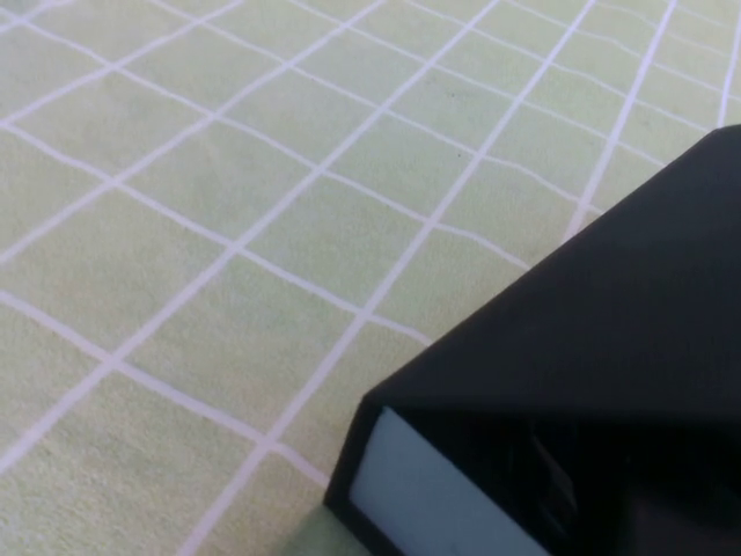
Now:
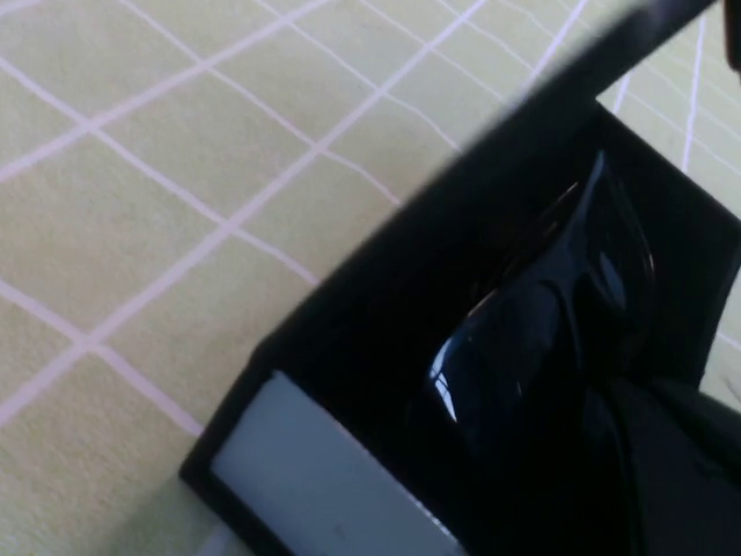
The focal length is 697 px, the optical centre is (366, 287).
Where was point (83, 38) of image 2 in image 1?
[217, 169]
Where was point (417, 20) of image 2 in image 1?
[503, 75]
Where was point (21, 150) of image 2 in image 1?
[186, 280]
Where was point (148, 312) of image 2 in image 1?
[311, 406]
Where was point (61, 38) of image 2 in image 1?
[200, 174]
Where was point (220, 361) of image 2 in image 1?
hidden
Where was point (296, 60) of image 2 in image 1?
[398, 144]
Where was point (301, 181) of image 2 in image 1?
[421, 258]
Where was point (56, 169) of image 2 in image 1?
[216, 292]
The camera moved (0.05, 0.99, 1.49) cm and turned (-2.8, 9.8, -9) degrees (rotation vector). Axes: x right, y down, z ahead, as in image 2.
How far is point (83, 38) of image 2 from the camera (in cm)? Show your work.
Same point in image 1: (217, 169)
Lens distortion: small
Without the rotation = (217, 169) rotated by (2.8, -9.8, 9) degrees = (109, 94)
Disparity in y = 94 - 38 = 56 px
Pixels from centre = 94 - 287 = -193 px
Depth = (focal length * move down - pixels from centre * move ahead) / disparity = (697 * 0.99 - (-193) * 1.49) / 56 = (690.03 - (-287.57)) / 56 = 977.6 / 56 = 17.5 cm
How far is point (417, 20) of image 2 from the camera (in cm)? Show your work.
Same point in image 1: (503, 75)
Lens distortion: small
Without the rotation = (503, 75) rotated by (2.8, -9.8, 9) degrees = (417, 57)
Disparity in y = 57 - 20 = 37 px
Pixels from centre = 57 - 287 = -230 px
Depth = (focal length * move down - pixels from centre * move ahead) / disparity = (697 * 0.99 - (-230) * 1.49) / 37 = (690.03 - (-342.7)) / 37 = 1032.73 / 37 = 27.9 cm
